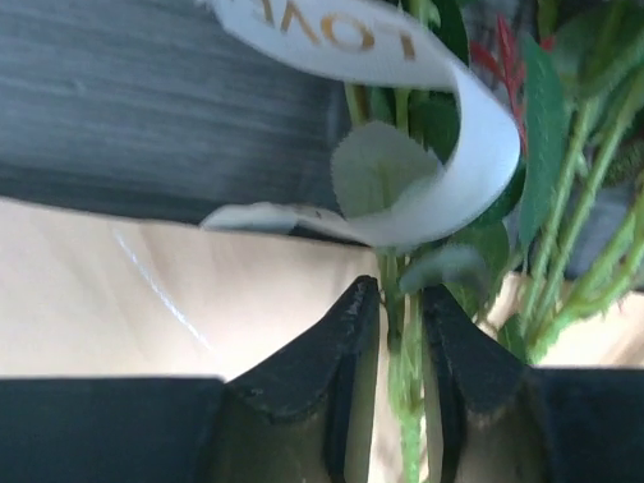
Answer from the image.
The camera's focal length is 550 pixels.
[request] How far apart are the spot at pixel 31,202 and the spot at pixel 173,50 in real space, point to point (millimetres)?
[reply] approximately 50 mm
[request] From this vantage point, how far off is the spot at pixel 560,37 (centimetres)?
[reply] approximately 13.6 cm
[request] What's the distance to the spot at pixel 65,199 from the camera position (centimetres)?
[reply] approximately 14.3 cm
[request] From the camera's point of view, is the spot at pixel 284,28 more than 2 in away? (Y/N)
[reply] Y
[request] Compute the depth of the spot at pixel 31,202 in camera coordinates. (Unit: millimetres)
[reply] approximately 142 mm
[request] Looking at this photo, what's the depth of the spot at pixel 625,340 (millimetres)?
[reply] approximately 203 mm
